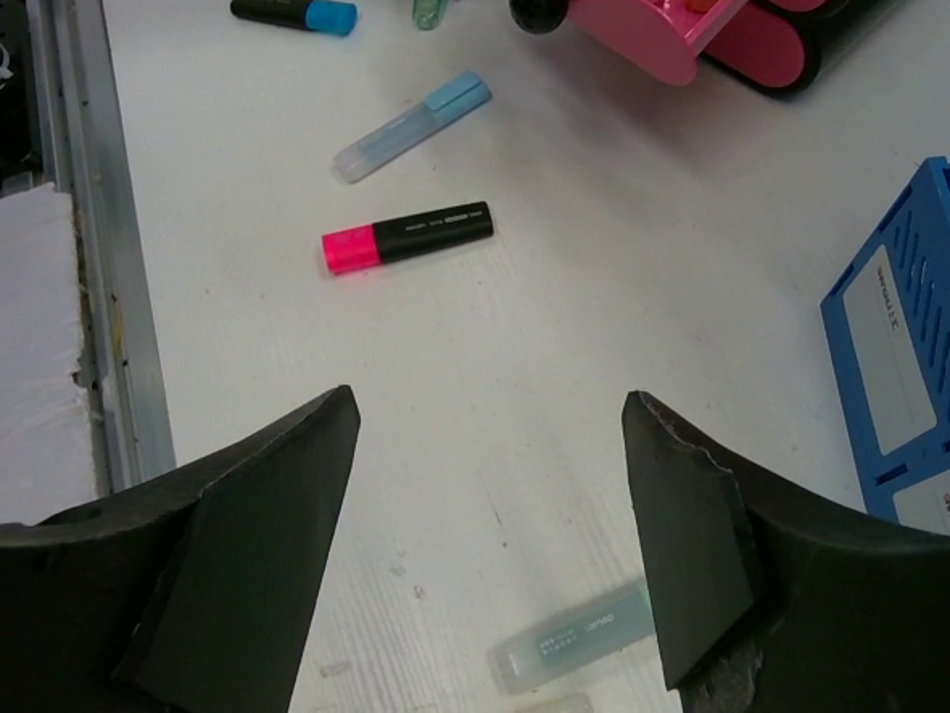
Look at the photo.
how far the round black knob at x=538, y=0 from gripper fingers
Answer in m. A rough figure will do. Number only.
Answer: 0.24
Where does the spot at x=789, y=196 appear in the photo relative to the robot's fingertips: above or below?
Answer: above
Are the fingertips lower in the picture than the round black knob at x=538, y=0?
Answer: yes
